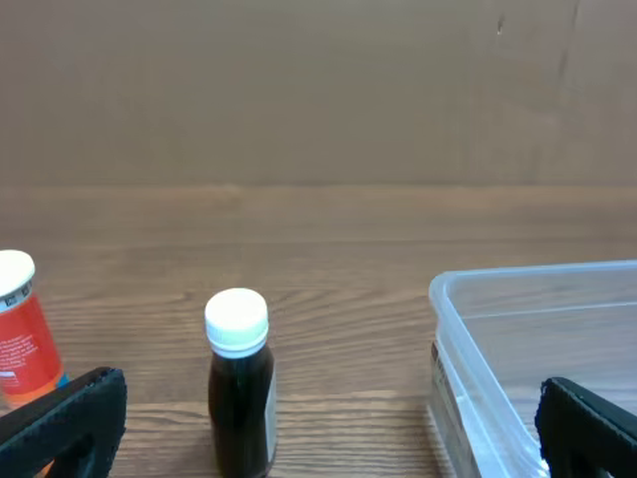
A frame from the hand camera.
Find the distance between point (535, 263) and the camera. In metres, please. 0.449 m.
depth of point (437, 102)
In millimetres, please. 578 mm.
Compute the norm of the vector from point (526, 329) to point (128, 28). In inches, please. 20.9 in.
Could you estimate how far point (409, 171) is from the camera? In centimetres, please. 62.3 cm.
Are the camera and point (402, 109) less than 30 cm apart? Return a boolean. False
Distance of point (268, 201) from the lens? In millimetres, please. 567 mm.
